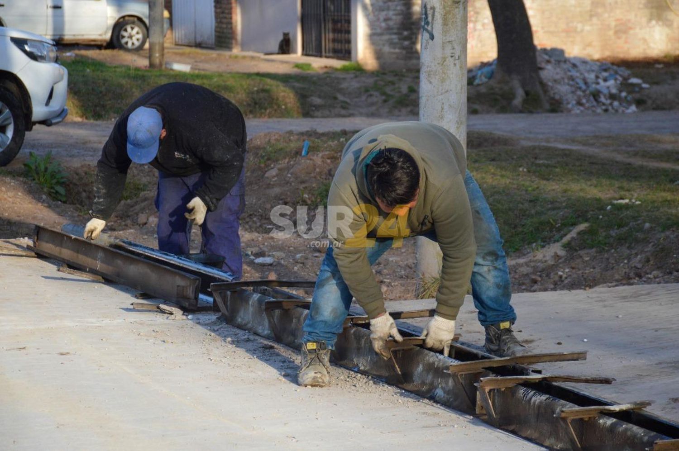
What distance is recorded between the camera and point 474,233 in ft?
29.6

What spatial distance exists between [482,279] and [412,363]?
2.30ft

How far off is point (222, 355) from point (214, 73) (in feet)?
91.7

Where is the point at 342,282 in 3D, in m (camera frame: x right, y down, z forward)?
(0.02, 0.28, 8.75)

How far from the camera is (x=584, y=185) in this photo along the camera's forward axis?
19.8 meters

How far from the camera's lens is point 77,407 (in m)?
8.00

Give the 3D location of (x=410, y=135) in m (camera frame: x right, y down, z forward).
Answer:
(0.33, -0.42, 8.11)

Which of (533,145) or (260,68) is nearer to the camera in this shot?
(533,145)

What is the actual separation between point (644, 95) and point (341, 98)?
839 cm

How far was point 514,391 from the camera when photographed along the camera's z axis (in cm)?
779

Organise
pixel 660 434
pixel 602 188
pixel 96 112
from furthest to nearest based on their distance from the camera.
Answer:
1. pixel 96 112
2. pixel 602 188
3. pixel 660 434

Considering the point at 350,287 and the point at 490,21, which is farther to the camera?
the point at 490,21

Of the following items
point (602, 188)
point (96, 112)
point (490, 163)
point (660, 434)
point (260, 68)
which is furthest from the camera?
point (260, 68)

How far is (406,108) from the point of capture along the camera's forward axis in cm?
3603

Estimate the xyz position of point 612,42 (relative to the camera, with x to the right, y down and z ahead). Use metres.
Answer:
(7.50, -5.04, 48.44)

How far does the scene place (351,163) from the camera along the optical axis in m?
7.85

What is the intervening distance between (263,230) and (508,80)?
19.7 meters

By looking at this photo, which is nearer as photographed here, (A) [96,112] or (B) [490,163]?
(B) [490,163]

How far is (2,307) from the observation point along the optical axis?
11523 millimetres

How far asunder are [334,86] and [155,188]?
1587cm

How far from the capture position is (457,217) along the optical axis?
7.89m

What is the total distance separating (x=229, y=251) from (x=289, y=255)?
172 inches

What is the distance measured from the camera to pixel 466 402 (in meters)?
8.21
